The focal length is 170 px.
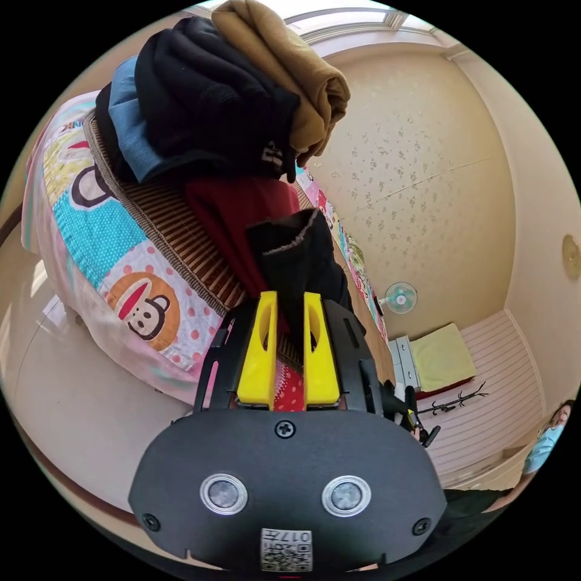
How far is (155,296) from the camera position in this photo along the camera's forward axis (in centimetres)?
14.1

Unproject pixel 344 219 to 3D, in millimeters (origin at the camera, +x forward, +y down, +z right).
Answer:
(1789, -884, 589)

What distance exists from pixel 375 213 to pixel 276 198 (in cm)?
183.6

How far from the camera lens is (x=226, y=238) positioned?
0.225 meters

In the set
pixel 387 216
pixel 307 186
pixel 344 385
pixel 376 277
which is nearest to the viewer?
pixel 344 385

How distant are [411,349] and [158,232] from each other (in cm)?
338.8

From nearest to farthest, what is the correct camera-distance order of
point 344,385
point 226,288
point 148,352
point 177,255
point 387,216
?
point 344,385
point 148,352
point 177,255
point 226,288
point 387,216

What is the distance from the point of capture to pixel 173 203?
7.25 inches

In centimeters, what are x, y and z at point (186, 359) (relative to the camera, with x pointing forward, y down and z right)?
(15.9, 6.9, -11.7)

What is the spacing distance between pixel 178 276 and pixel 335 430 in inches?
7.97

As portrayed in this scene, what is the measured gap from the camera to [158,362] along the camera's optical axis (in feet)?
0.496

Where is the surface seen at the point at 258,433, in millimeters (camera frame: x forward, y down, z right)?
(45, 45, -12)

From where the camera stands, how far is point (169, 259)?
164 millimetres

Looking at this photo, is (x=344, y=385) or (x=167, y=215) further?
(x=167, y=215)

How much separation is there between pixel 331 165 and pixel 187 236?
1857 millimetres

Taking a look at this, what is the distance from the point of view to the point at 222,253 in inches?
9.44

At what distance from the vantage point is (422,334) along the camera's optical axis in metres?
2.690

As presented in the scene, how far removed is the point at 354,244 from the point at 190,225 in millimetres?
1837

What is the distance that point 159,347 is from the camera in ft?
0.467

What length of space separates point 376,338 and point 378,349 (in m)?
0.109

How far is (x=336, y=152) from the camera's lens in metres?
1.334

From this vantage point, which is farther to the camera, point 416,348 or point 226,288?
point 416,348

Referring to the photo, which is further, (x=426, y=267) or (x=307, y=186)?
(x=426, y=267)
